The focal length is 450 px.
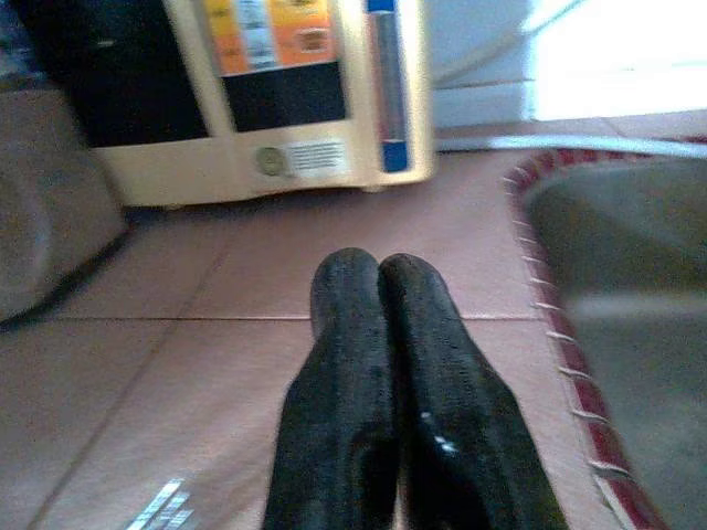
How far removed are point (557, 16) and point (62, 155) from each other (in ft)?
1.209

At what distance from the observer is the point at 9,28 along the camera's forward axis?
23.9 centimetres

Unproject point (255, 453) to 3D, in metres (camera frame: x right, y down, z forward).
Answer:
(-0.036, 0.069, 0.160)

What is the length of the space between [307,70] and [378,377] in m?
0.217

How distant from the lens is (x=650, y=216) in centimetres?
34.1

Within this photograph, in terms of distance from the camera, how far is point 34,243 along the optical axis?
232 mm

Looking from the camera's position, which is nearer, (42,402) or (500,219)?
(42,402)

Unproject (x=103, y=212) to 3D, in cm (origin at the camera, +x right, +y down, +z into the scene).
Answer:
(-15.7, -3.2, 27.5)

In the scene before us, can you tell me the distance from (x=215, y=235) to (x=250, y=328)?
0.101m

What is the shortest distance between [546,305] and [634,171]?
0.192 metres

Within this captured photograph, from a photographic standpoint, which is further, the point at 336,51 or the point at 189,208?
the point at 189,208

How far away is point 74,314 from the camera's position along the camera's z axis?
0.246m

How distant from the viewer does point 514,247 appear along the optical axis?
0.245 metres

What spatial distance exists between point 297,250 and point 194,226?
8.8 centimetres

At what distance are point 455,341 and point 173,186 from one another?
0.860 ft

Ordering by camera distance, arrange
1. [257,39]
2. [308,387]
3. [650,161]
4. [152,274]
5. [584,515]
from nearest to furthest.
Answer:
[308,387] < [584,515] < [257,39] < [152,274] < [650,161]

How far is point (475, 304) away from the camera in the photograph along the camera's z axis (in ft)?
0.691

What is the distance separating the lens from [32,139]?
0.229m

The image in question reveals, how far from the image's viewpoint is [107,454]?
0.169 metres

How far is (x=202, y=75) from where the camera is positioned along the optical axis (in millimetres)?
246

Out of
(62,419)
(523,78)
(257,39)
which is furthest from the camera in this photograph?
(523,78)

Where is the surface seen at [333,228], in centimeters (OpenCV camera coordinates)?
(-1.4, -2.3, 28.4)

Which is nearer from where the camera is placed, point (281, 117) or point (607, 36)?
point (281, 117)
